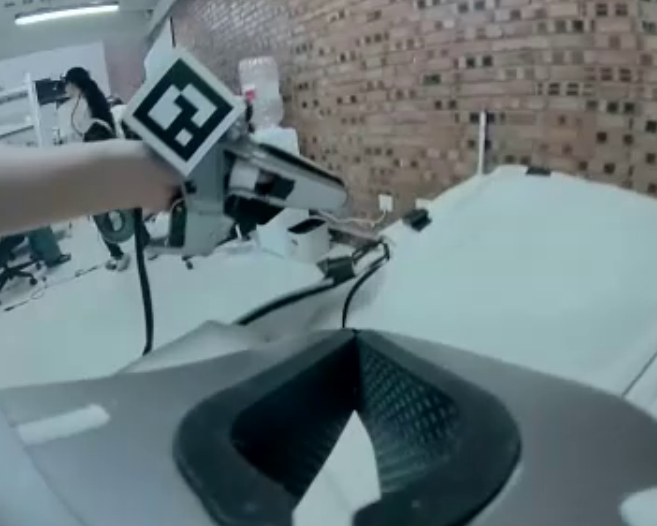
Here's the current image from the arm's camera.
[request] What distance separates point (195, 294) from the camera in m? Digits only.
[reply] 1.851
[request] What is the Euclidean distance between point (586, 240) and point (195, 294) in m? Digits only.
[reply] 2.010
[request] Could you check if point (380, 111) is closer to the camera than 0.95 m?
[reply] No
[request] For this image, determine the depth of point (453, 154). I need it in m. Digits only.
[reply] 1.177
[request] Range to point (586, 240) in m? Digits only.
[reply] 0.178
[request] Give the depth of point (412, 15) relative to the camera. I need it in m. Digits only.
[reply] 0.929
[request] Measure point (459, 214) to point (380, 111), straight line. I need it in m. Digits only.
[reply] 1.258
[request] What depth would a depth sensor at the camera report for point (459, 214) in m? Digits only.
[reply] 0.304
